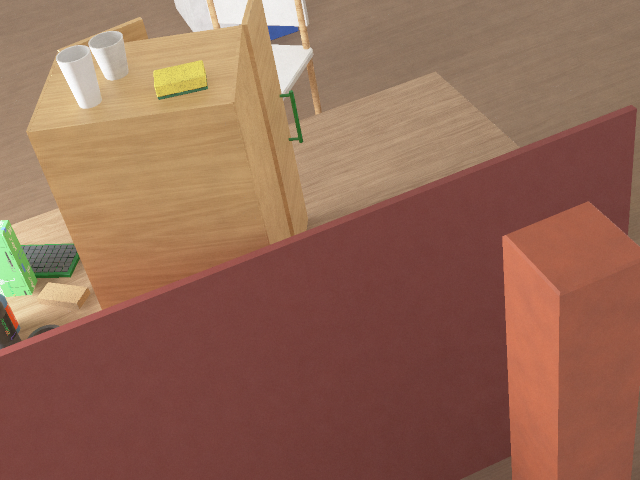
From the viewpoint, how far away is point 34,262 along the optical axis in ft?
8.68

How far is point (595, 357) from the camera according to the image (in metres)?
1.45

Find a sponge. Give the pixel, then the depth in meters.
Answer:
(180, 80), 1.819 meters

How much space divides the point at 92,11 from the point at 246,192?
386.4 centimetres

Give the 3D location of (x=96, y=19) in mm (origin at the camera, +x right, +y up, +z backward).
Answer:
(-1251, 1234, -5324)

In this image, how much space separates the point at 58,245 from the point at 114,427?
79.5 cm

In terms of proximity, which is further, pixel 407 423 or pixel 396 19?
pixel 396 19

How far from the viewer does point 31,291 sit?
255.9cm

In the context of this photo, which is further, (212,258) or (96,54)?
(212,258)

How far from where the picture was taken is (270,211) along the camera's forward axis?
2.09m

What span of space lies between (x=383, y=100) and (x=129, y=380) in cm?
140.0

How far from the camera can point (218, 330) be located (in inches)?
79.17

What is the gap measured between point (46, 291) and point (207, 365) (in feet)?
2.25

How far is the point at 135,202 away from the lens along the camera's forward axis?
193.6 cm

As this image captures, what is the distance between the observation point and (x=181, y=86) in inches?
71.89

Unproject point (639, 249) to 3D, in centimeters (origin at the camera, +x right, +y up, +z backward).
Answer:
(46.1, -1.4, -137.3)

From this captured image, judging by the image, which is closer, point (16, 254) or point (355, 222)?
point (355, 222)

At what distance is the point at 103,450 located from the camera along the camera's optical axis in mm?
2079
